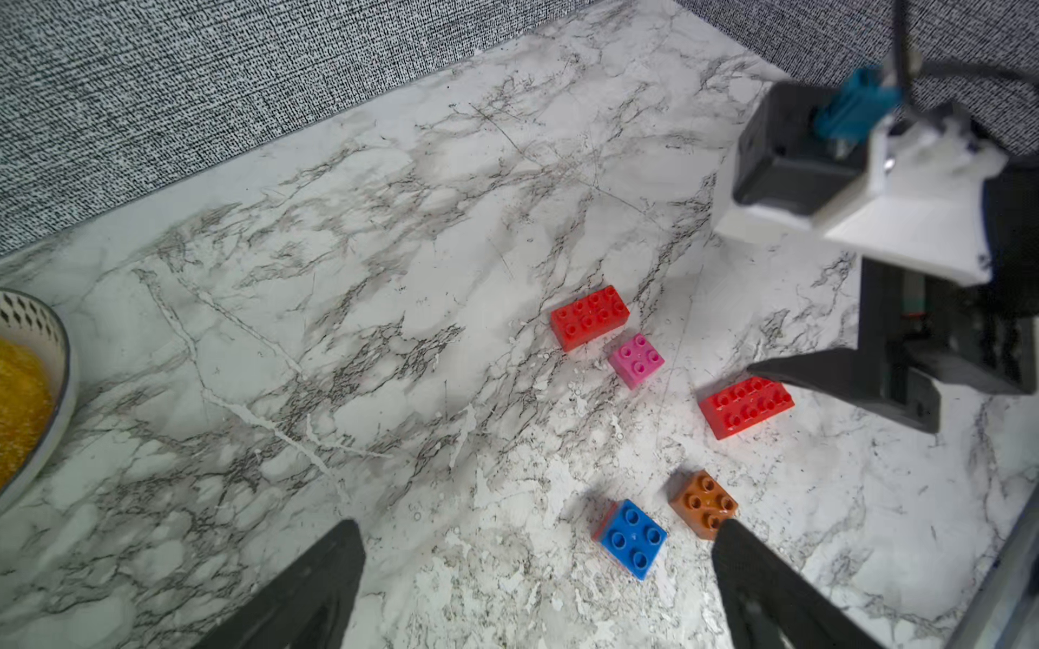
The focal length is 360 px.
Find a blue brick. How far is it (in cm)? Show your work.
Location: (633, 537)
Opposite edges: (614, 557), (650, 518)
Size in pixels = sqrt((650 - 614)**2 + (557 - 518)**2) = 53 px
True size ~ 3.2 cm
Distance = focal length * true size / size in pixels = 360 * 3.2 / 53 = 21.7 cm
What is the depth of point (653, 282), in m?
0.342
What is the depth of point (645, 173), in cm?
39.4
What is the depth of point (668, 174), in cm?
39.4
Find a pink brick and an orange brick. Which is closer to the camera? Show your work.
Pink brick: at (636, 359), depth ~ 29.1 cm
Orange brick: at (705, 503), depth ~ 25.1 cm
Comparison: 25.1 < 29.1
Closer: orange brick
